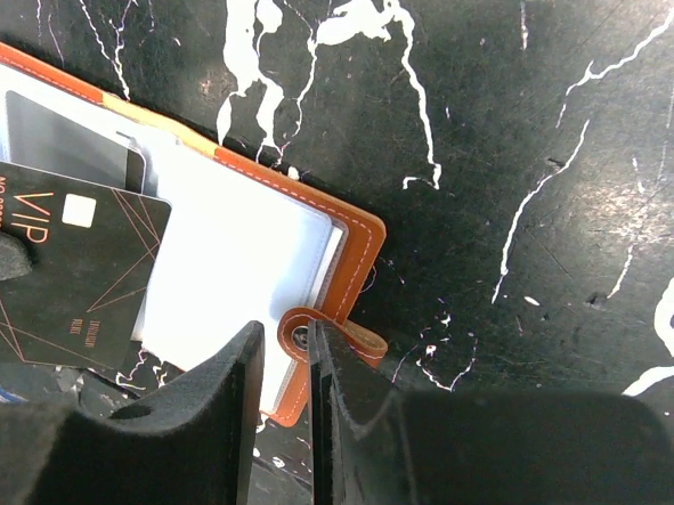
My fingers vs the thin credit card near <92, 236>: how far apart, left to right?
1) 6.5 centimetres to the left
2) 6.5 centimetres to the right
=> 1)
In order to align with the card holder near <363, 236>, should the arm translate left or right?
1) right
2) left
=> 1)
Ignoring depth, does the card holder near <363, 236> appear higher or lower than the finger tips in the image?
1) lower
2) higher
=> 2)
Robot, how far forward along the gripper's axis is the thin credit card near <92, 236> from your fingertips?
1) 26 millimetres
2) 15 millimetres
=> 1)
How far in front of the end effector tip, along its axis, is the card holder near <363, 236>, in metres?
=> 0.012 metres
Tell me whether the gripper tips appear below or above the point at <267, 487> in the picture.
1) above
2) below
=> 1)
